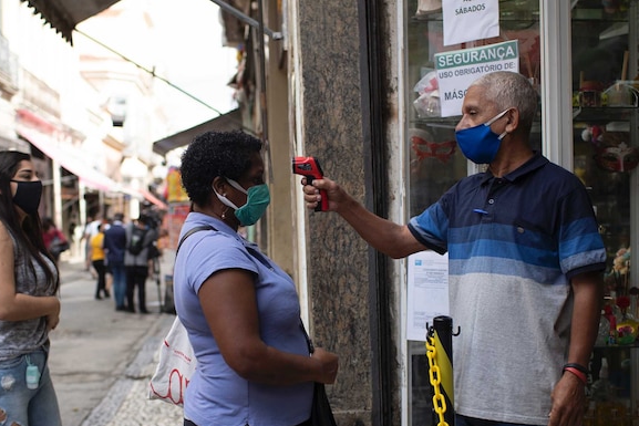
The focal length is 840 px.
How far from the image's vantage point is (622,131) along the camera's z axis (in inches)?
150

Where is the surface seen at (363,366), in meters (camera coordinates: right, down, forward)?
(0.20, 0.68, 3.71)

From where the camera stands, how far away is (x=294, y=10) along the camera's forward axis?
3.80m

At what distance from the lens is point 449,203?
112 inches

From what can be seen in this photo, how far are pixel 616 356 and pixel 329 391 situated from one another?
126 cm

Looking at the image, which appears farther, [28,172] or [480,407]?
[28,172]

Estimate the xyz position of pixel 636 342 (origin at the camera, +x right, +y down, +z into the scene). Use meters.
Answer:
(1.37, 0.56, 3.63)

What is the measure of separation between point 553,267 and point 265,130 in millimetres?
3779

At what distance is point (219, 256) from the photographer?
2287 mm

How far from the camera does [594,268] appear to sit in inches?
96.3

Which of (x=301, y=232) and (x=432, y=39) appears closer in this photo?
(x=432, y=39)

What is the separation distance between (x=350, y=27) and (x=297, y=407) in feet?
6.17

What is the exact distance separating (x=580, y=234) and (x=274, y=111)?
7223 millimetres

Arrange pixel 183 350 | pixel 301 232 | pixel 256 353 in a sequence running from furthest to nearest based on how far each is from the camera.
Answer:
pixel 301 232 > pixel 183 350 > pixel 256 353

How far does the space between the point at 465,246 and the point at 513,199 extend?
0.72 ft

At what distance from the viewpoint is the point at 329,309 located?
12.1 ft

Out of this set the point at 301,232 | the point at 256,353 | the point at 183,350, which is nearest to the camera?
the point at 256,353

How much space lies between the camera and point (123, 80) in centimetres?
5053

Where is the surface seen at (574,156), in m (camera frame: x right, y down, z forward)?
(1.07, -0.24, 3.55)

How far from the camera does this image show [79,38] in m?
44.6

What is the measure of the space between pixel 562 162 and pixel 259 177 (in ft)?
4.27

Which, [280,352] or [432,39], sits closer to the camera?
[280,352]

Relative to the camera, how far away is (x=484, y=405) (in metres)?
2.58
